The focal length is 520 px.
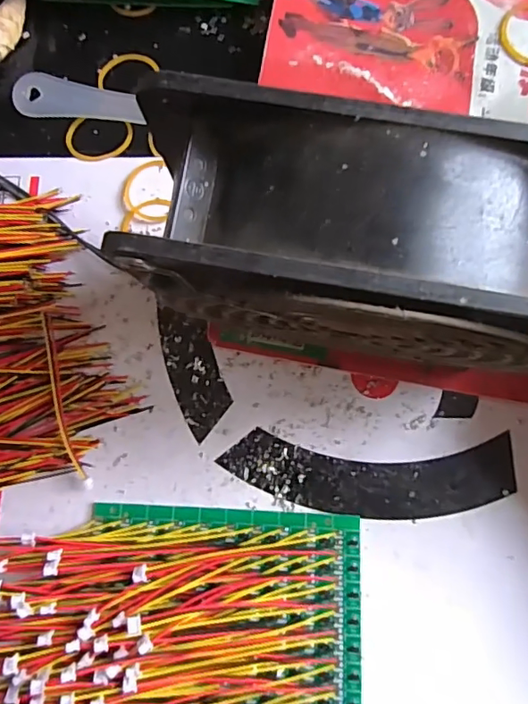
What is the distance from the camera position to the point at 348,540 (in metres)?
0.21

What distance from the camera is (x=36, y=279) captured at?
21.9 cm

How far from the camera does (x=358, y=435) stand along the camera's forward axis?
8.50 inches

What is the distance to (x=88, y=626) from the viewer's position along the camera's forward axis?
0.629 ft

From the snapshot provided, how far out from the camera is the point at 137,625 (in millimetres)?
189

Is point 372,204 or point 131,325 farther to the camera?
point 131,325

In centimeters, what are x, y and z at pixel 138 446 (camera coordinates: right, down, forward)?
(-5.0, 3.6, 21.4)

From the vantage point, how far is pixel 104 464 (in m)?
0.21

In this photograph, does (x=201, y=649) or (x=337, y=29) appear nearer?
(x=201, y=649)

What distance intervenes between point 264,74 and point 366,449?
0.546ft

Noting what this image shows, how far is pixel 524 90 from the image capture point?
0.748 feet

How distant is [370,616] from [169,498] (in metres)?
0.08

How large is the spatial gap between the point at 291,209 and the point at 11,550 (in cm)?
16.3

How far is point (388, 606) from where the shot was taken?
0.21m

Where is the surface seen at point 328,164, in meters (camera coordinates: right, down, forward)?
(0.013, -0.039, 0.104)

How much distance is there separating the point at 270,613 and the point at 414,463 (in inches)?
3.00

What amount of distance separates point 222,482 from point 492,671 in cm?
11.5

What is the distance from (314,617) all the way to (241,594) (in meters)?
0.03

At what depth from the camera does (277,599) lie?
8.05 inches

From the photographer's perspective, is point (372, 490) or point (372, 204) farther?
point (372, 490)

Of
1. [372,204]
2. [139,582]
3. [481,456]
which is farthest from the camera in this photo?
[481,456]

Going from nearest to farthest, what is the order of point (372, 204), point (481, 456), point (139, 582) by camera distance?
point (372, 204)
point (139, 582)
point (481, 456)

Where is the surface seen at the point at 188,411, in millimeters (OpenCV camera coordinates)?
(-30, 23, 216)
